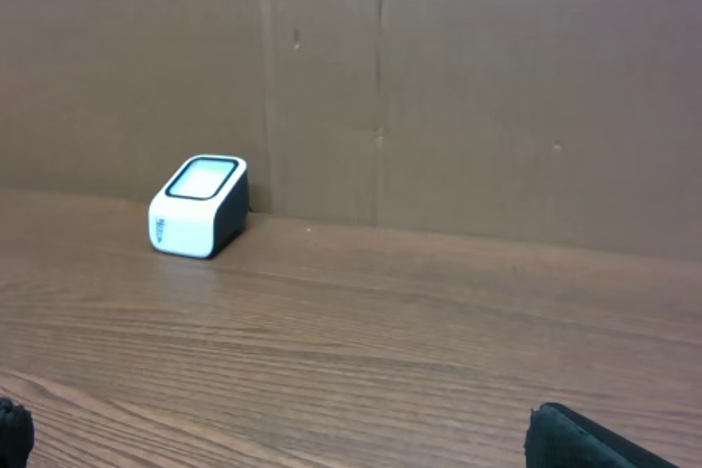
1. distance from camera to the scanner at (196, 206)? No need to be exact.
57 centimeters
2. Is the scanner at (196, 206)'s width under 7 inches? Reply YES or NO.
YES
